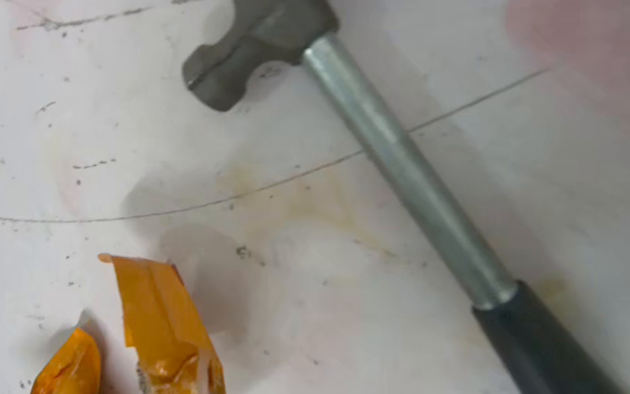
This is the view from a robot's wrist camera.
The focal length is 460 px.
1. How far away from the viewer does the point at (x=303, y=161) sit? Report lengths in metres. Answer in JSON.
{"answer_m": 0.129}
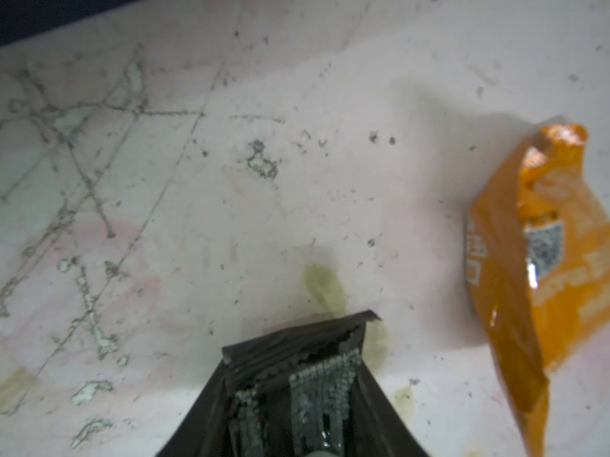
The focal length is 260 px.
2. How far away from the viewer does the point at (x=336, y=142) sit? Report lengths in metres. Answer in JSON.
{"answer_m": 0.087}
